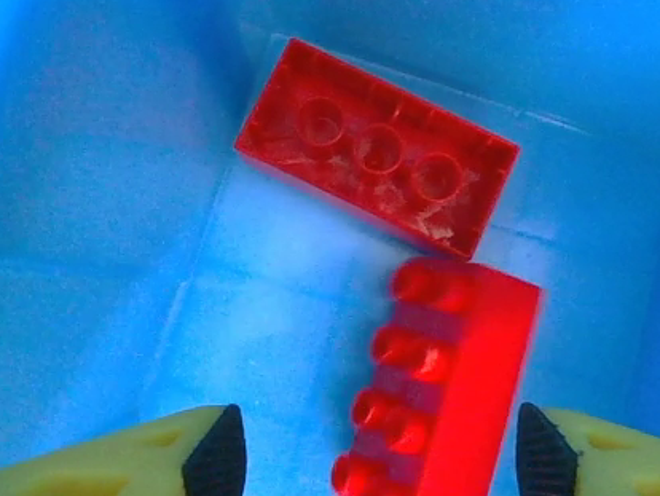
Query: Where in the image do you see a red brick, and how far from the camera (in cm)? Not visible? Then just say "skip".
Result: (445, 428), 13.8 cm
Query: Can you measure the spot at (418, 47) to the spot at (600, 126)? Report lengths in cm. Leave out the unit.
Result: 5.4
